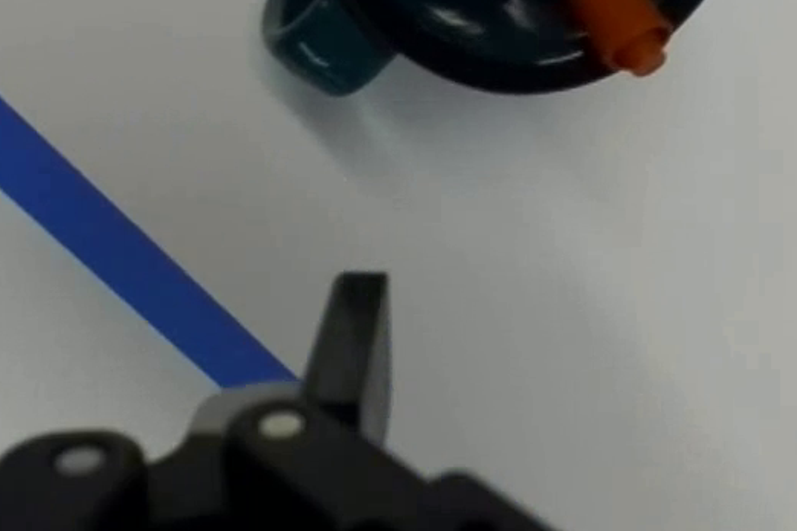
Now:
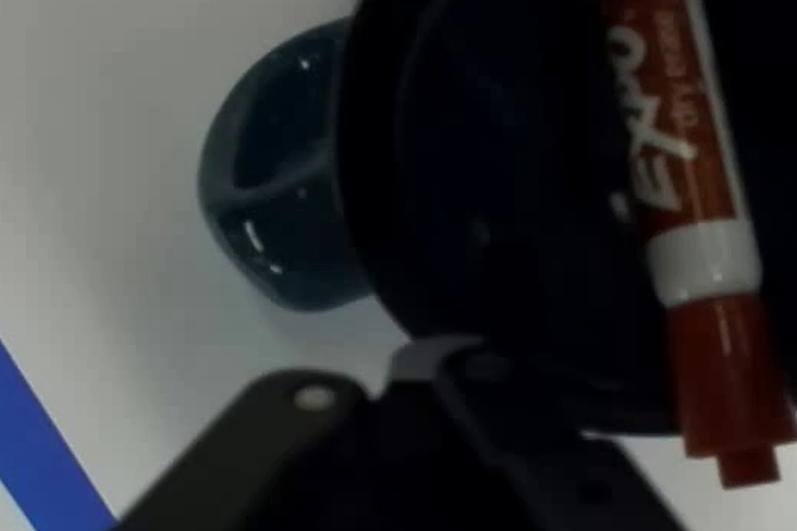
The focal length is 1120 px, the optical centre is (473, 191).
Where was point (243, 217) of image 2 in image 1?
[295, 40]
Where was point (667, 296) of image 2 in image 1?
out of view
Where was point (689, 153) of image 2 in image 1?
out of view
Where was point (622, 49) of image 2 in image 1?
out of view
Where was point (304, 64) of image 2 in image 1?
out of view
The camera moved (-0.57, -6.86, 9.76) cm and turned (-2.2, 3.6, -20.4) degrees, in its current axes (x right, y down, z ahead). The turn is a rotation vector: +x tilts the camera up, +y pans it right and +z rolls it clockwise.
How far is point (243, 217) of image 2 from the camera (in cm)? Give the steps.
In image 1: (295, 40)
Lens distortion: small
Corrected for the turn = (295, 40) rotated by (2.2, -3.6, 20.4) degrees = (295, -71)
Parallax in y = -71 - 217 = -288 px
Pixels from centre = -71 - 191 = -262 px
Depth = (focal length * move down - pixels from centre * move ahead) / parallax = (1120 * (-6.86) - (-262) * 9.76) / (-288) = (-7683.2 - (-2557.12)) / (-288) = -5126.08 / (-288) = 17.8 cm
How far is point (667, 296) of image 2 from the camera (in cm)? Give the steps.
In image 1: out of view, so can't triangulate
Depth: about 16.8 cm
